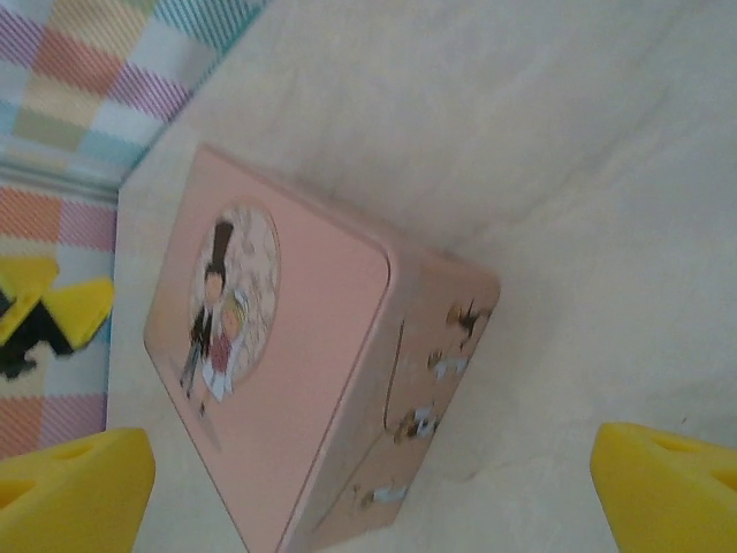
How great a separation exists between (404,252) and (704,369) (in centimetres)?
12.5

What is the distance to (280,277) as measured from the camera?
24.1cm

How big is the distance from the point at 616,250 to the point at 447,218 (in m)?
0.098

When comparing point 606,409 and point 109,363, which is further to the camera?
point 109,363

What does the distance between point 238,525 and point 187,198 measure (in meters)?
0.234

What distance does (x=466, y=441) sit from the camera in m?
0.245

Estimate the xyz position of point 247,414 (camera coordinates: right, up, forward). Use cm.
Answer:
(-6.4, -7.5, 24.9)

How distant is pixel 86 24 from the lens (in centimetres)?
52.9

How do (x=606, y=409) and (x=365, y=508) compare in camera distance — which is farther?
(x=365, y=508)

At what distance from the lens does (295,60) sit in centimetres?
42.5

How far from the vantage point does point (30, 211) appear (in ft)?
2.545

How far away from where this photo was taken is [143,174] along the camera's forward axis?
2.374 feet

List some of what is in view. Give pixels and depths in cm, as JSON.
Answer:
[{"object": "tin", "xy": [289, 369], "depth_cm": 22.5}]

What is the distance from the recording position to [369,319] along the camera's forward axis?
19.0 centimetres

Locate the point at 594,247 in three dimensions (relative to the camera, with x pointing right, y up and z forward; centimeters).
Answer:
(10.8, 1.4, 21.0)

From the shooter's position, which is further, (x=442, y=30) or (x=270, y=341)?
(x=442, y=30)

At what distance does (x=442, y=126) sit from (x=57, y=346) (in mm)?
366

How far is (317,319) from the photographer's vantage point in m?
0.214
